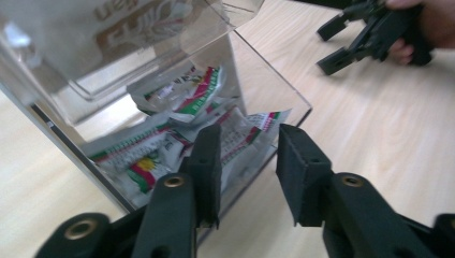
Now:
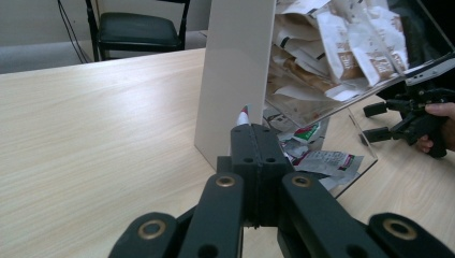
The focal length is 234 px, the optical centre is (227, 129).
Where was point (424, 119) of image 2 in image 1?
[388, 20]
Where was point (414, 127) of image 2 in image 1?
[377, 35]
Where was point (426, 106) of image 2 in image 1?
[387, 1]
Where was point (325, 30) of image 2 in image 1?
out of view
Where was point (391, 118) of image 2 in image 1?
[354, 33]
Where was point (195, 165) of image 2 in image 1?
[77, 190]
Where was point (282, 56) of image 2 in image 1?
out of view
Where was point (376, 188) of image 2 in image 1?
[341, 138]
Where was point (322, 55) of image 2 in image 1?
out of view
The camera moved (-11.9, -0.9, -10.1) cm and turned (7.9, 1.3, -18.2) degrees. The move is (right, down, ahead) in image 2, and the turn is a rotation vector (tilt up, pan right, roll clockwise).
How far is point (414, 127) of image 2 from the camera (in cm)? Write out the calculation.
Same point in image 1: (377, 35)
Lens distortion: small
Without the rotation = (377, 35) rotated by (-7.9, -1.3, 18.2) degrees = (381, 119)
Shift in x = 381 − 414 = -33 px
Pixels from centre = 381 − 227 = 154 px
Depth = (focal length × move right − pixels from centre × move ahead) ÷ shift = (234 × (-11.9) − 154 × (-10.1)) ÷ (-33) = (-2784.6 − (-1555.4)) ÷ (-33) = -1229.2 ÷ (-33) = 37.2 cm
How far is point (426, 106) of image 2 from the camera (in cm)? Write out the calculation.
Same point in image 1: (387, 1)
Lens distortion: small
Without the rotation = (387, 1) rotated by (-7.9, -1.3, 18.2) degrees = (397, 92)
Shift in x = 397 − 426 = -29 px
Pixels from centre = 397 − 227 = 170 px
Depth = (focal length × move right − pixels from centre × move ahead) ÷ shift = (234 × (-11.9) − 170 × (-10.1)) ÷ (-29) = (-2784.6 − (-1717)) ÷ (-29) = -1067.6 ÷ (-29) = 36.8 cm
